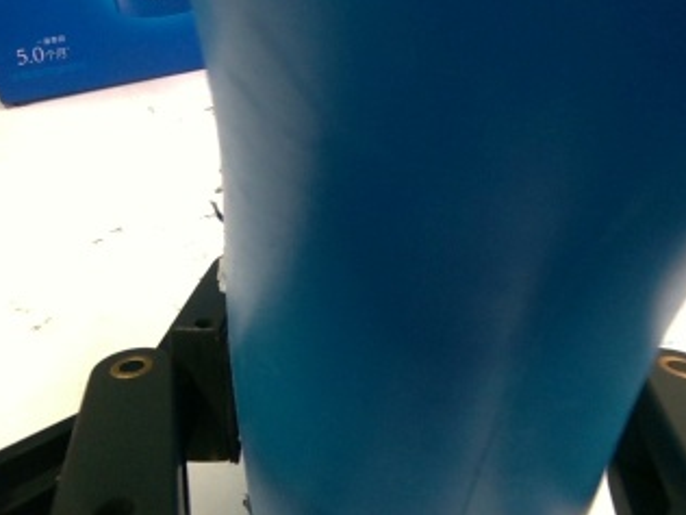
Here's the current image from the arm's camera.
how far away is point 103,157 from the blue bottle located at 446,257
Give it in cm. 28.5 cm
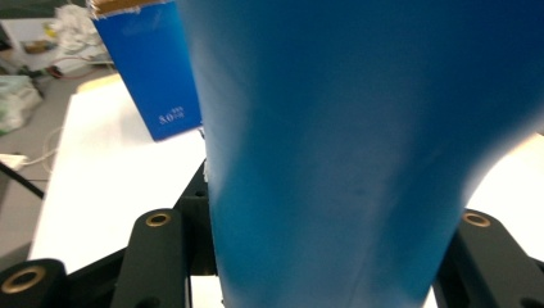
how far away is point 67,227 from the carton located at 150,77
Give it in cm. 18.9 cm
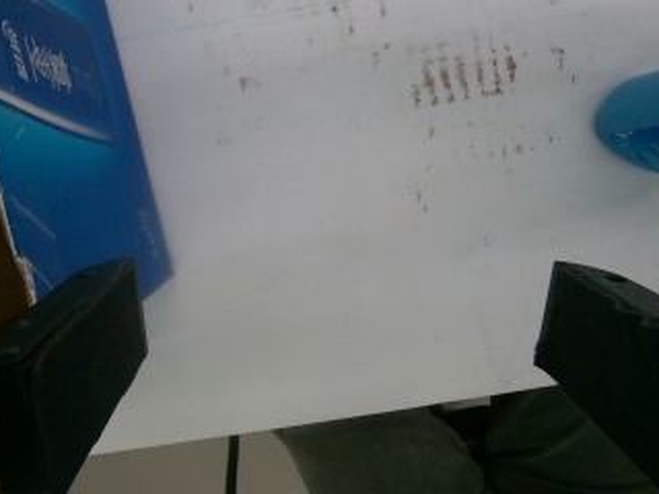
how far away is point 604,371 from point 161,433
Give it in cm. 34.0 cm
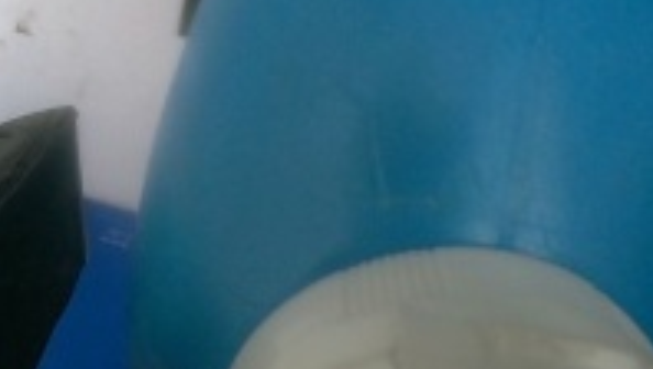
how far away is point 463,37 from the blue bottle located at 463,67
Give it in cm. 0.3 cm
